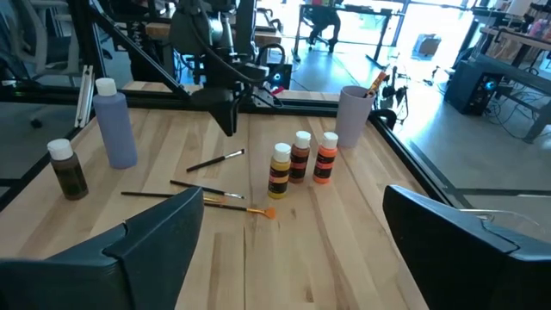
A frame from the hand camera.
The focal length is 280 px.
The direct distance between the surface at 304,99 and the surface at 318,83 works out to 2.49 meters.
Between the surface at 61,44 and the surface at 318,83, the nearer to the camera turns out to be the surface at 61,44.
Between the surface at 304,99 and the surface at 453,240, the one that comes first in depth is the surface at 453,240.
Measured point to point, the surface at 374,57 and the surface at 453,240 are 4.89 meters apart.
The surface at 463,164 is more remote from the camera than the surface at 430,246 by 2.16 meters.
The surface at 374,57 appears at a camera distance of 4.44 meters.
